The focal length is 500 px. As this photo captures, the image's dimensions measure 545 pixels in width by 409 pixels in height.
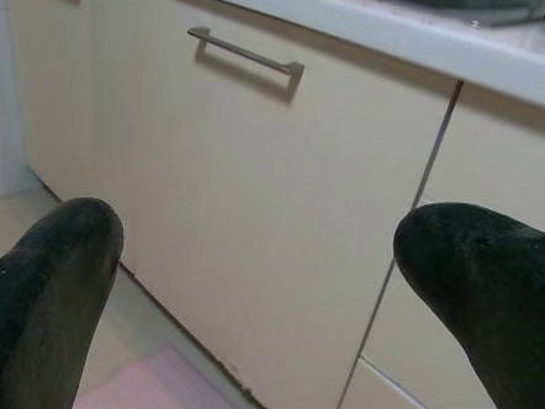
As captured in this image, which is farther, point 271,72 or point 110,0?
point 110,0

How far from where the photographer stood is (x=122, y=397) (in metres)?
0.871

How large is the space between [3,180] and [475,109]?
1185 millimetres

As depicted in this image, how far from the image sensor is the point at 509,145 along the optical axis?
1.408 feet

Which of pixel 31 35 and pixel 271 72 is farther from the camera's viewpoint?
pixel 31 35

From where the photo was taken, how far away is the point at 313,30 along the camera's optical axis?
52.3 cm

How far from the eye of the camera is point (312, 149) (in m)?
0.575

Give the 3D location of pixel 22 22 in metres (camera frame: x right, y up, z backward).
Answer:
(-0.542, 0.395, -1.027)

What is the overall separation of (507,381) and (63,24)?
3.275 ft

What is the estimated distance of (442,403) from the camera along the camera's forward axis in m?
0.559

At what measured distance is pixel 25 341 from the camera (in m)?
0.060

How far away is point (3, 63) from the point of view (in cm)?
110.3

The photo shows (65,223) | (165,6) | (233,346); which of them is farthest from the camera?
(233,346)

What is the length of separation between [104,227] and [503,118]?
15.92 inches

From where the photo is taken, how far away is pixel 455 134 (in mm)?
457

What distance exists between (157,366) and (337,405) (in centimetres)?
38.9

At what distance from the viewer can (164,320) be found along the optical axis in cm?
102.1

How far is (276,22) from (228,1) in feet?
0.263

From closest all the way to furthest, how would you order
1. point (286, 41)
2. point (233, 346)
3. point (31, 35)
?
point (286, 41) < point (233, 346) < point (31, 35)

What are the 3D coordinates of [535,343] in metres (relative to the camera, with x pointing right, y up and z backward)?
(0.036, -0.019, -0.073)

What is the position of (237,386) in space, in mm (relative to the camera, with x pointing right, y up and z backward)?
(-67, -337, -927)

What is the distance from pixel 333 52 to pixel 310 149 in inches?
4.49

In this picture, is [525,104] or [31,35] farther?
[31,35]
